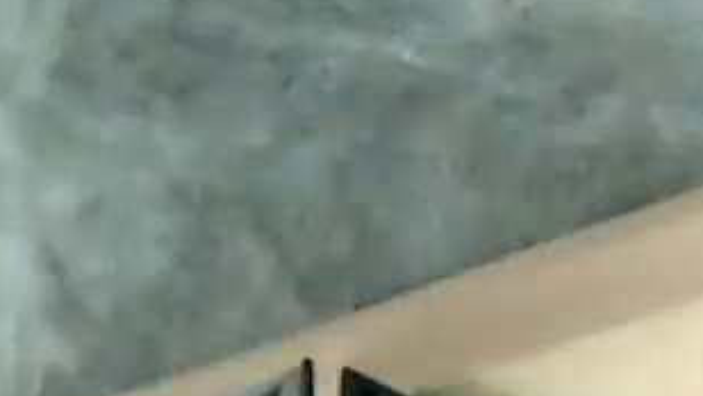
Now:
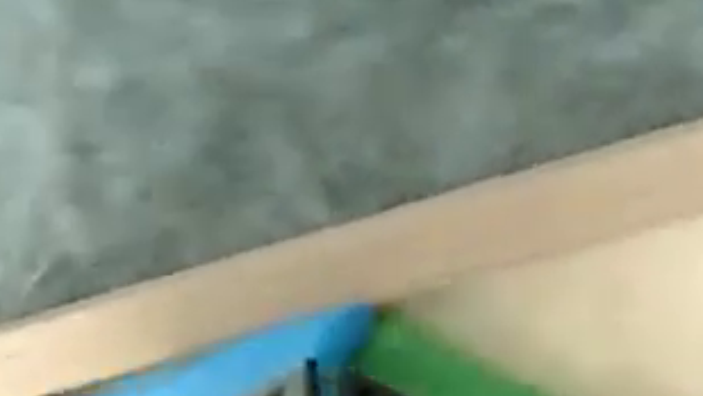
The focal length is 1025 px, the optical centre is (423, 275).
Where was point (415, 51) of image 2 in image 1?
[375, 150]
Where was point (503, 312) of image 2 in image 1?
[484, 393]
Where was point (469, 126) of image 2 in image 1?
[436, 218]
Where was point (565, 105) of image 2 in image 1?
[528, 192]
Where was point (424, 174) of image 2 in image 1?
[395, 266]
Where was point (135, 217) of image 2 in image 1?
[116, 327]
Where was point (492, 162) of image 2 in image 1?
[461, 250]
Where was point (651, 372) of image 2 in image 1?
out of view
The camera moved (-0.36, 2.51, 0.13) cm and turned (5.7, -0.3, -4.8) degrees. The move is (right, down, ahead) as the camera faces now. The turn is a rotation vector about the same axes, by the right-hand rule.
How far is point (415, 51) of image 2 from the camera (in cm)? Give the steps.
In image 1: (375, 150)
Lens distortion: small
Corrected for the turn = (375, 150) rotated by (-5.7, 0.3, 4.8) degrees = (387, 249)
Parallax in y = 249 - 51 = 198 px
Pixels from centre = 249 - 275 = -26 px
Depth = (focal length · move down - pixels from centre · move ahead) / parallax = (1025 · 2.51 - (-26) · 0.13) / 198 = (2572.75 - (-3.38)) / 198 = 2576.13 / 198 = 13.0 cm
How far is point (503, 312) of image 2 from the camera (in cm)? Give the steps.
In image 1: (484, 393)
Lens distortion: small
Corrected for the turn = (484, 393) rotated by (-5.7, 0.3, 4.8) degrees = (476, 503)
Parallax in y = 503 - 312 = 191 px
Pixels from centre = 503 - 275 = 228 px
Depth = (focal length · move down - pixels from centre · move ahead) / parallax = (1025 · 2.51 - 228 · 0.13) / 191 = (2572.75 - 29.64) / 191 = 2543.11 / 191 = 13.3 cm
